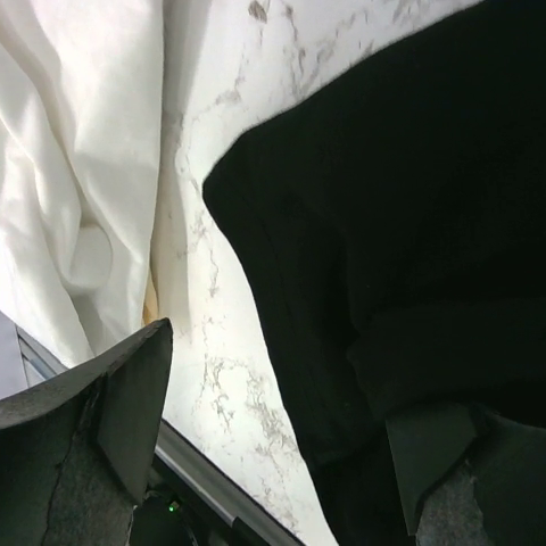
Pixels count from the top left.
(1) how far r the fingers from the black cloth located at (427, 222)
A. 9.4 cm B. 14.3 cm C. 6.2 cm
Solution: C. 6.2 cm
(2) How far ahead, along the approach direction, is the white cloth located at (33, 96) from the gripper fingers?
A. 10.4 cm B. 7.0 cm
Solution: A. 10.4 cm
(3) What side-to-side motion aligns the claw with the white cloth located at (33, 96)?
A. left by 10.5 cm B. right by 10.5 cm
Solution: A. left by 10.5 cm
